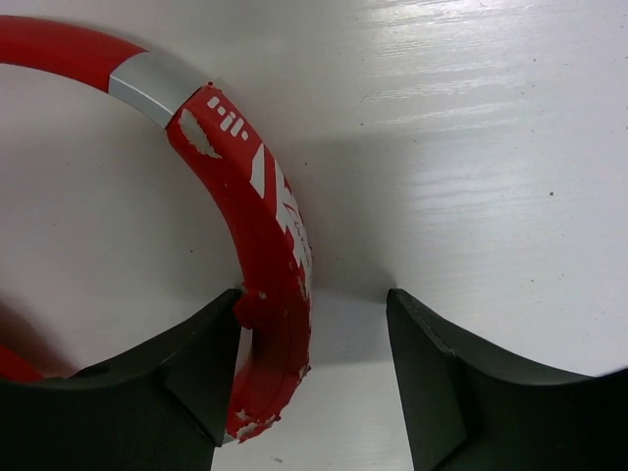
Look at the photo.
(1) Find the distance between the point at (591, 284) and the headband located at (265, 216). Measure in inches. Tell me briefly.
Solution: roughly 5 inches
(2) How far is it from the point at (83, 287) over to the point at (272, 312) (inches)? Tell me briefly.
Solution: About 3 inches.
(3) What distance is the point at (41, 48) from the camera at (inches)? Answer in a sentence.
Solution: The depth is 4 inches.
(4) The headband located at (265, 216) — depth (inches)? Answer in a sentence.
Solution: I'd estimate 4 inches.
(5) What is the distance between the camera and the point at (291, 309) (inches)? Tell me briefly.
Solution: Somewhere near 4 inches.
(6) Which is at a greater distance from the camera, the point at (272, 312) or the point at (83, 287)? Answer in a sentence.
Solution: The point at (83, 287) is further.
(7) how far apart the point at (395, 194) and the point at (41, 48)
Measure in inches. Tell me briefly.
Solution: Roughly 4 inches.
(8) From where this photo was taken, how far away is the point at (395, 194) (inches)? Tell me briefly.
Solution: Maybe 5 inches.
